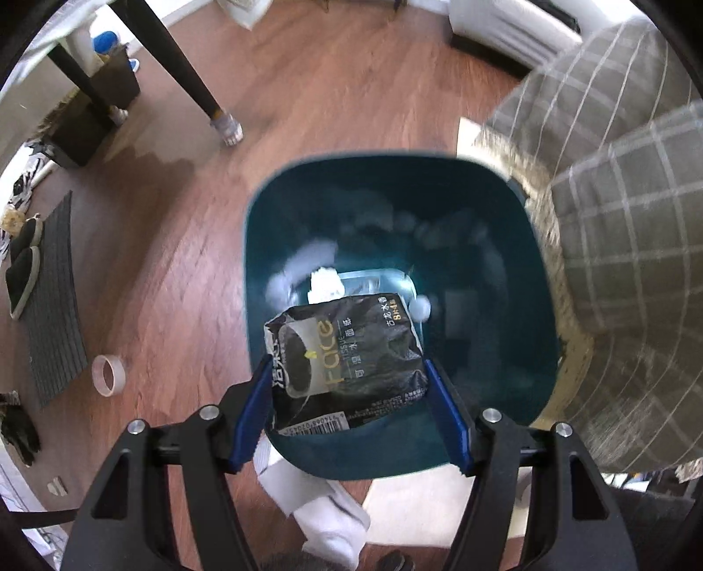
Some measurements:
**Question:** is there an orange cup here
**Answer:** No

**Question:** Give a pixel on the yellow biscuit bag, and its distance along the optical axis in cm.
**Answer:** Not in the image

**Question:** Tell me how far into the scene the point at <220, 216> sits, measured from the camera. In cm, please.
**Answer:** 46.5

